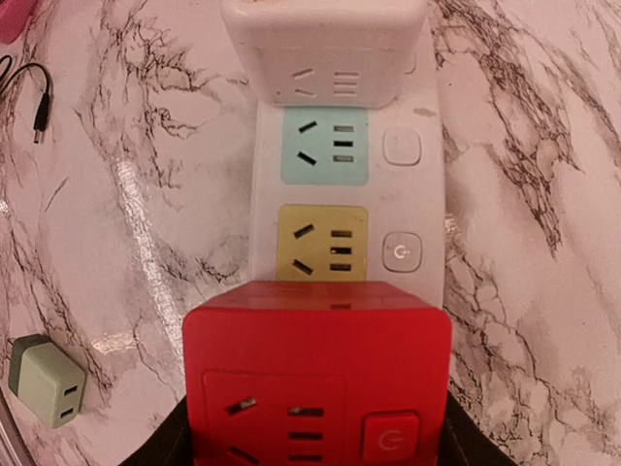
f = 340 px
Which way should the camera pan to bring the plug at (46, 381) to the middle of the frame: right or left?
=> left
Measuring distance in pixels from the image's bottom edge, which of the power strip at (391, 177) or the plug is closer?
=> the plug
If the arm is centered on the plug and needs to be centered on the power strip, does it move right or left in the camera view?
=> right
If a waterline drawn on the image rose steadily from its bottom edge, which of the power strip or the plug would it reach last?
=> the power strip
